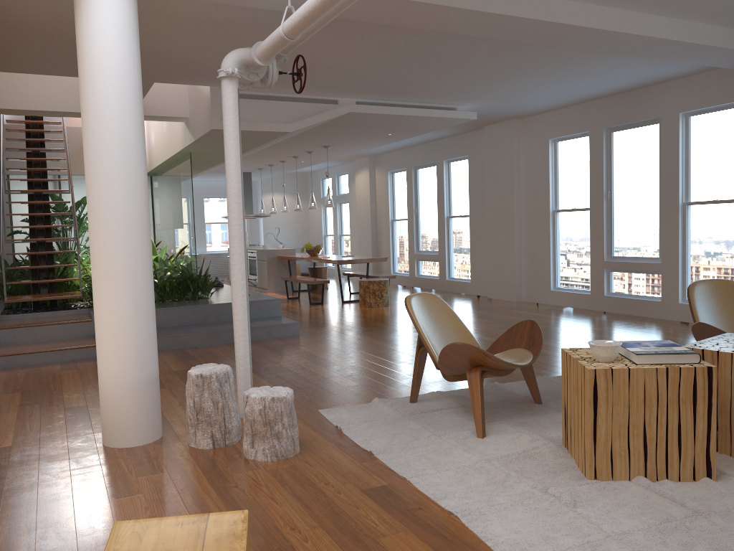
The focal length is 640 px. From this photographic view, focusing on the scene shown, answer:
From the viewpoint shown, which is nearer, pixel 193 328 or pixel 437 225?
pixel 193 328

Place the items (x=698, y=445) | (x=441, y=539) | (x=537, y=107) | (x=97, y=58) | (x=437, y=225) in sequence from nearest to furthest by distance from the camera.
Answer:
(x=441, y=539), (x=698, y=445), (x=97, y=58), (x=537, y=107), (x=437, y=225)

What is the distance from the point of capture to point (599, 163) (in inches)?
320

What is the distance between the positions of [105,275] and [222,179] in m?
12.9

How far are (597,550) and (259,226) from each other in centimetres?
1528

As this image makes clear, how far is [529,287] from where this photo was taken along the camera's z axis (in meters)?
9.46

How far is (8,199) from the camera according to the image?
10.6m

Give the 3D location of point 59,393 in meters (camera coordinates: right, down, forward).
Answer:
(-2.34, 0.90, 4.83)

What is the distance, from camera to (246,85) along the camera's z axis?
4374mm

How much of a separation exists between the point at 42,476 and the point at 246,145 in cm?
552

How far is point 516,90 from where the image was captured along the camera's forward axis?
7381 mm

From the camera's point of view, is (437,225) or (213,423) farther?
(437,225)

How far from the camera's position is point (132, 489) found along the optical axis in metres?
2.94

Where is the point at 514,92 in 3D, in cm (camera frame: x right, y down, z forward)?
(174, -215, 750)

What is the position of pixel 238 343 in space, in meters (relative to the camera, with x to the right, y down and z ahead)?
(-0.80, 0.42, 3.98)

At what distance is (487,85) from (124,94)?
15.2 feet

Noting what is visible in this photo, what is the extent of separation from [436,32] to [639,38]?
1647 mm

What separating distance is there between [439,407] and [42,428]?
8.10 ft

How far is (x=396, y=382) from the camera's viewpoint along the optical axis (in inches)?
190

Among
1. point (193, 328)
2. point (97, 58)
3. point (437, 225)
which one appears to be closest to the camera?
point (97, 58)

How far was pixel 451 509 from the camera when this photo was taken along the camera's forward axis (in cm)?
261

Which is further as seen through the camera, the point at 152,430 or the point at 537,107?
the point at 537,107

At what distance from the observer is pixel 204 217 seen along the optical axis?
654 inches
